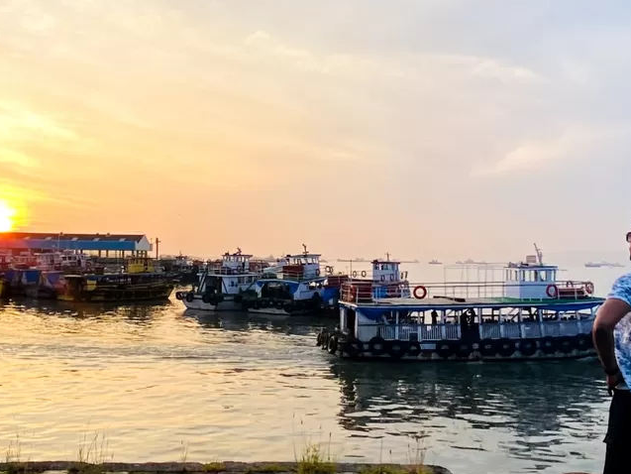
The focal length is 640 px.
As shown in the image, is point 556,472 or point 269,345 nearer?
point 556,472

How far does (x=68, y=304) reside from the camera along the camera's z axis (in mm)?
46602

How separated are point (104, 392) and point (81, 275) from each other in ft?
115

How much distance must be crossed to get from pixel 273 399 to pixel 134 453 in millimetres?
6784

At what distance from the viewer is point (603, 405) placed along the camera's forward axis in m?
18.9

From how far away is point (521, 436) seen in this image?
14.8m

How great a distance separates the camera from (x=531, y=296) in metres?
27.9

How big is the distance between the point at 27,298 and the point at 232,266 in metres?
16.8

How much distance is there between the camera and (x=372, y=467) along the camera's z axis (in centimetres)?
586

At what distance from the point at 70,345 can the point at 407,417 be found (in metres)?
16.8

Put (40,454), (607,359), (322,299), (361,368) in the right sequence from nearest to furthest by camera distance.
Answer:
1. (607,359)
2. (40,454)
3. (361,368)
4. (322,299)

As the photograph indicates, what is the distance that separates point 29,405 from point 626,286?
16274 millimetres

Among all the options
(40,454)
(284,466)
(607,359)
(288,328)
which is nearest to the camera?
(607,359)

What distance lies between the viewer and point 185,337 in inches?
1233

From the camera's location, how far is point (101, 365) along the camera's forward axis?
22.6 m

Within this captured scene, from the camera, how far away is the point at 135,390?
1847cm

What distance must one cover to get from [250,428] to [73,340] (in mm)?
17375

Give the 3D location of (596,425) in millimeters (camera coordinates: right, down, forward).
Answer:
(7235, 4894, 16356)

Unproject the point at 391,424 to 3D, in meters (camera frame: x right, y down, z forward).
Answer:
(1.90, 4.72, 15.74)

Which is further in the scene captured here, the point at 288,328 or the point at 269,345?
the point at 288,328

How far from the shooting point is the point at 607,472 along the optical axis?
334cm

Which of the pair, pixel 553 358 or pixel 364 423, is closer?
pixel 364 423

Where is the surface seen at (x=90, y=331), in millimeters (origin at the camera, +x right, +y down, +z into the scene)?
(-11550, 4914, 32189)
